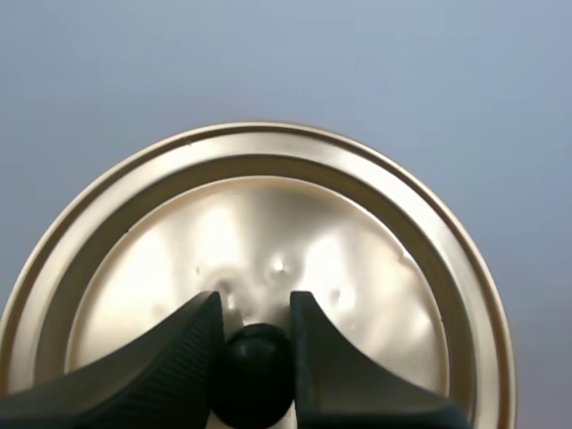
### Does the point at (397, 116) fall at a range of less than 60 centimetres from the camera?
yep

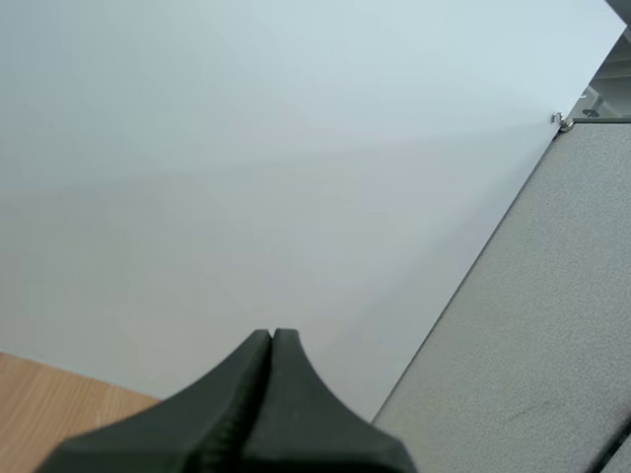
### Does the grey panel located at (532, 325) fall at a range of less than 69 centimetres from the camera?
yep

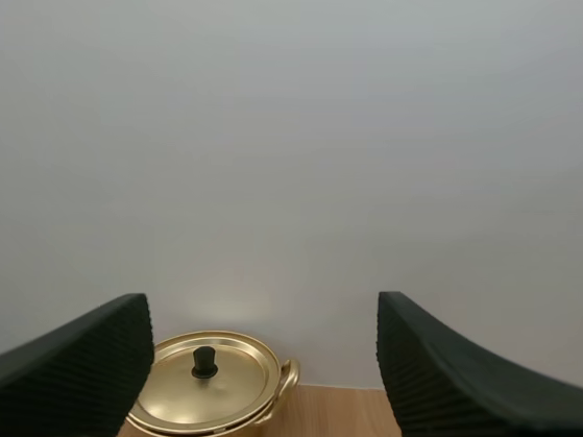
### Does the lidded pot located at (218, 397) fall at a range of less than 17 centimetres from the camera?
nope

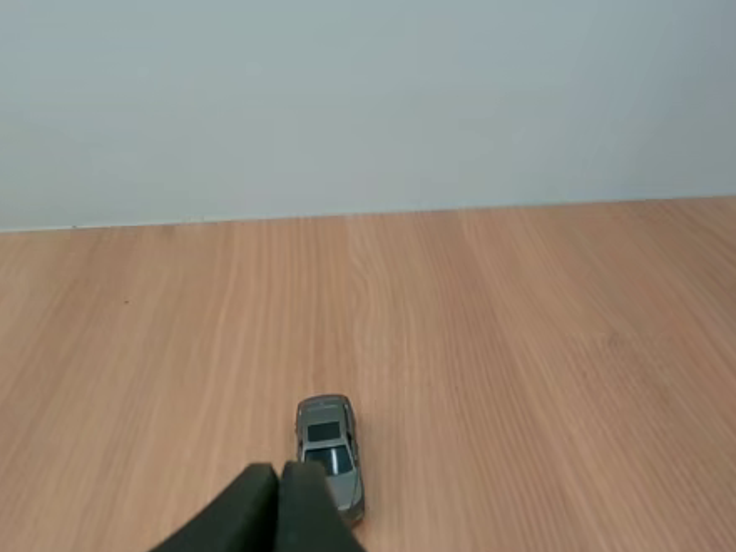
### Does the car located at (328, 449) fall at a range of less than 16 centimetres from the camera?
nope

